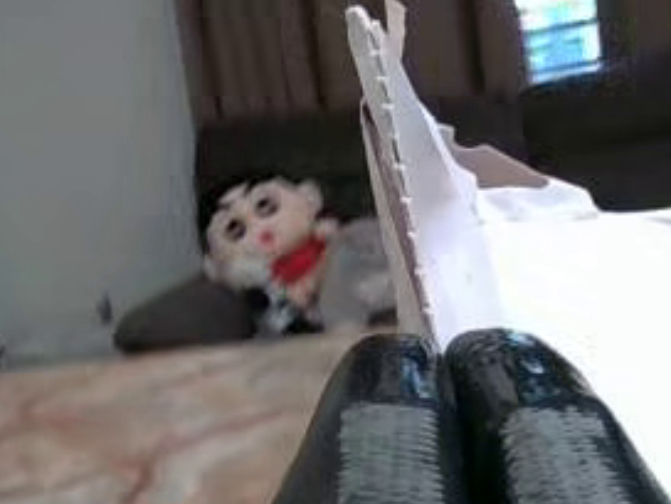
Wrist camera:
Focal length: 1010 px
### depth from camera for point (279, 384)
roughly 32.4 inches

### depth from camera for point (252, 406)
roughly 30.4 inches

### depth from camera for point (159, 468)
roughly 26.1 inches

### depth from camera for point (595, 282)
roughly 6.7 inches

